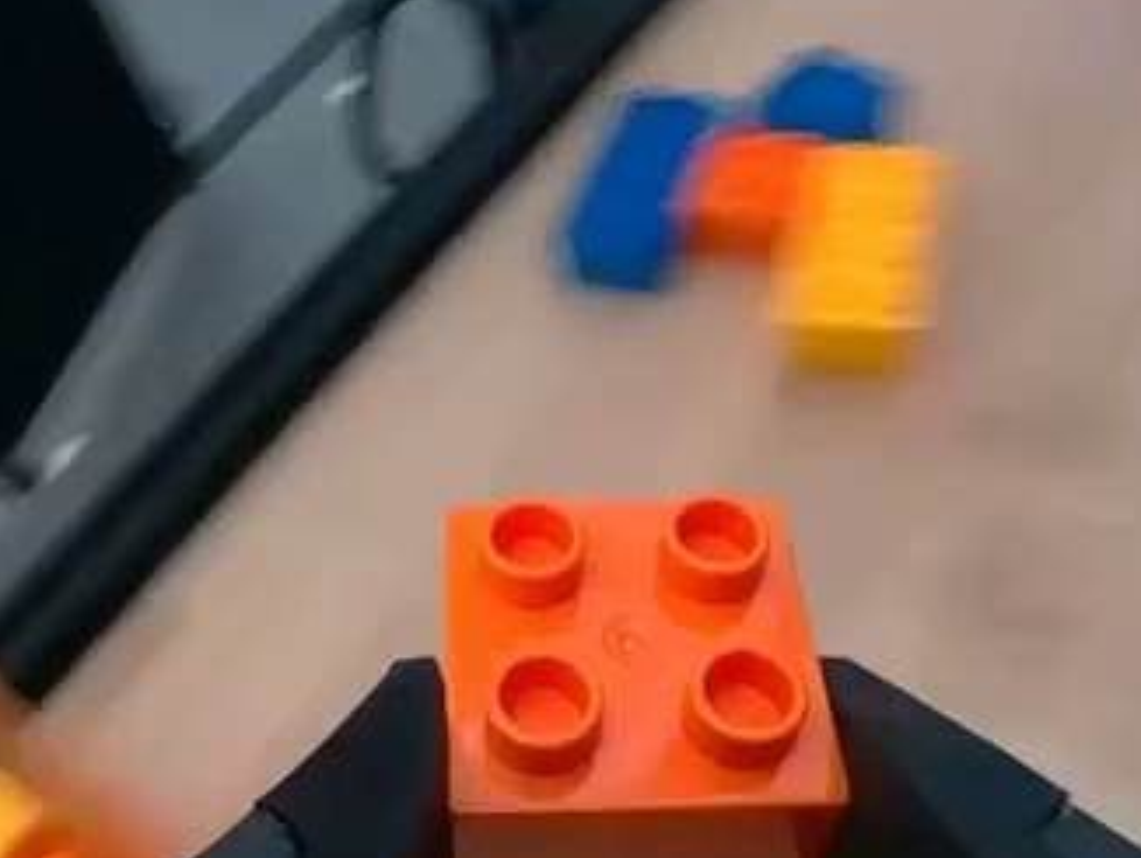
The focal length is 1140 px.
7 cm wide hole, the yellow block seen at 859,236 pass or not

Yes.

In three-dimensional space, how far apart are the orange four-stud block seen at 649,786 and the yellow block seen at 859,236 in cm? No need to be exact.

25

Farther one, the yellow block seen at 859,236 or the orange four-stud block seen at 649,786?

yellow block

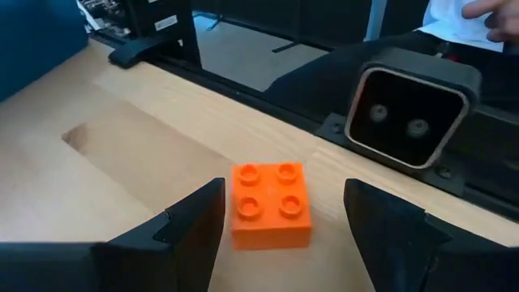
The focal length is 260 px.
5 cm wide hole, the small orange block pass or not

Yes.

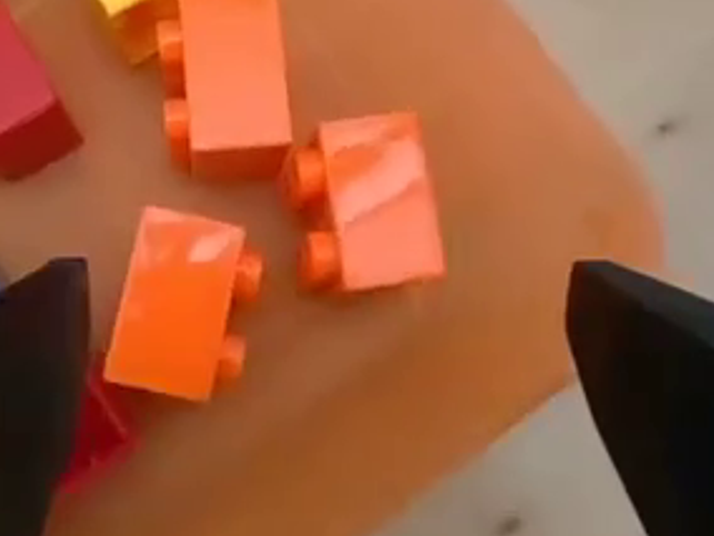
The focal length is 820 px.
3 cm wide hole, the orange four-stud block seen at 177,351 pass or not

Yes.

